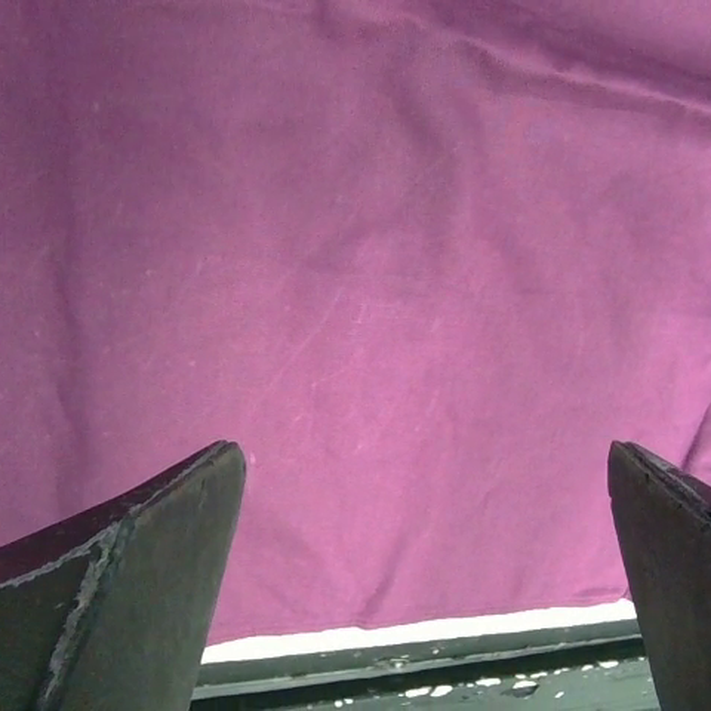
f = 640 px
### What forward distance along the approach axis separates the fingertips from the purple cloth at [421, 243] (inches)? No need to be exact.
4 in from the fingertips.

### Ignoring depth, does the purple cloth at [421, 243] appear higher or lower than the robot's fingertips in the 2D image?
The purple cloth at [421, 243] is higher in the 2D image.

